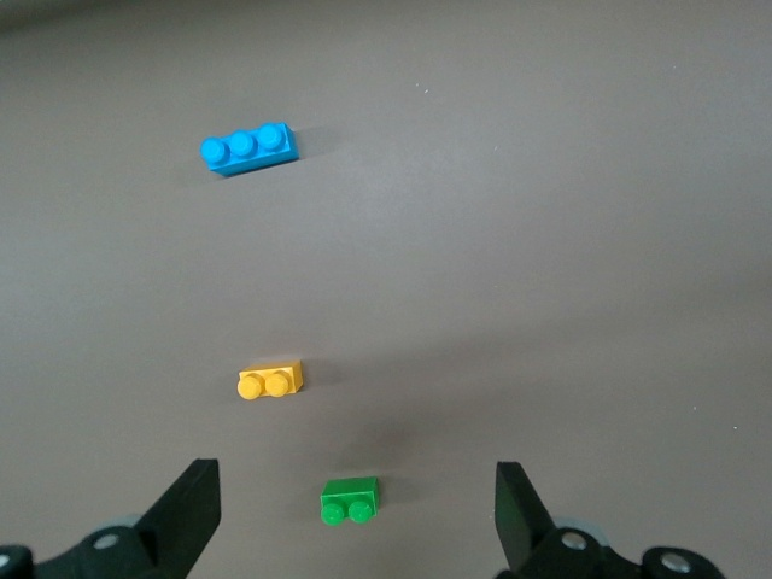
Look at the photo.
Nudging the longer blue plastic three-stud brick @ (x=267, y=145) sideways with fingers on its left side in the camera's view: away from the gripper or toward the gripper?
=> Toward the gripper.
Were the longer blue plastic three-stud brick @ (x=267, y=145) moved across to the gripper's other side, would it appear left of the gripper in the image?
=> No.
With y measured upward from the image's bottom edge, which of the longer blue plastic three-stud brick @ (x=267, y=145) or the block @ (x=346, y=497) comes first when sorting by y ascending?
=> The block.
